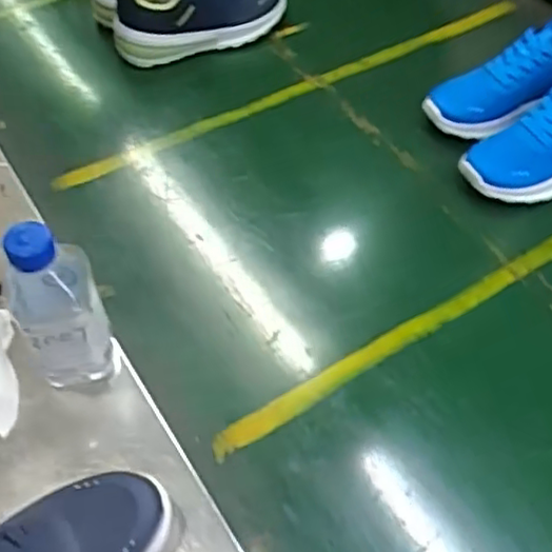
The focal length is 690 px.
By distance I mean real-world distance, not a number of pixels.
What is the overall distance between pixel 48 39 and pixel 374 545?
2.660ft

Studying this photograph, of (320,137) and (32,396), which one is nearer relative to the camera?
(32,396)

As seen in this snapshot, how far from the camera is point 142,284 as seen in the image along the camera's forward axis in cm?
66.4

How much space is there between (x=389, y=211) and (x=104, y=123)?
60.6cm

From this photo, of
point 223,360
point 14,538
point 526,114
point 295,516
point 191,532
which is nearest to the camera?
point 14,538

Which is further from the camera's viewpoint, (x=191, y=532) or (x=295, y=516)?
(x=295, y=516)

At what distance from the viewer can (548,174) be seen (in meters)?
0.717

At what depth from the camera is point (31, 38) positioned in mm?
951

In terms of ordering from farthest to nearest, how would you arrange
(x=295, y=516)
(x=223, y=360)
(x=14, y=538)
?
(x=223, y=360) > (x=295, y=516) > (x=14, y=538)

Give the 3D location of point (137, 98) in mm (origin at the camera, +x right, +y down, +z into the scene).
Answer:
(-194, -249, 966)

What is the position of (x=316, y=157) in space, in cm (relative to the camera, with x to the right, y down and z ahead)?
(4.4, -12.9, 74.3)

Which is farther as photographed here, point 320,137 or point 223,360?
point 320,137

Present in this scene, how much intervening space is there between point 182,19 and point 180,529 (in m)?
0.589

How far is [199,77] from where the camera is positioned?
35.33 inches

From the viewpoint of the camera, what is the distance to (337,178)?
0.727 metres

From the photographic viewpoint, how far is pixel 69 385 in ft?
1.894

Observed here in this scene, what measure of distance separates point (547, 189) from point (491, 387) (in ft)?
0.819

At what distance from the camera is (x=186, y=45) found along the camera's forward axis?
83.8 cm

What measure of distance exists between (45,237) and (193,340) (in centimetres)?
21.7

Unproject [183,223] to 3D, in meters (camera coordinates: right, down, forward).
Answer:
(-0.094, -0.054, 0.710)

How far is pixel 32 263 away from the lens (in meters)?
0.462

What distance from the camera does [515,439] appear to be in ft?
1.879

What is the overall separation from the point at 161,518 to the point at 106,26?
2.173 ft
